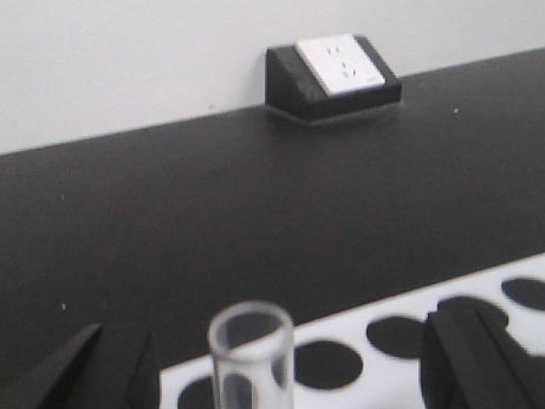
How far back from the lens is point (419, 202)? That's 484 millimetres.
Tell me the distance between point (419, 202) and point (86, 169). ~301 millimetres
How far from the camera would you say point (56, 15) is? I'd estimate 555 millimetres.
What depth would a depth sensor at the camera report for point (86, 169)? Somewhere near 545 millimetres.
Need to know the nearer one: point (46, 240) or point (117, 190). Point (46, 240) is closer.
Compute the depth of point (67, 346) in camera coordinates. It's 103 millimetres away.
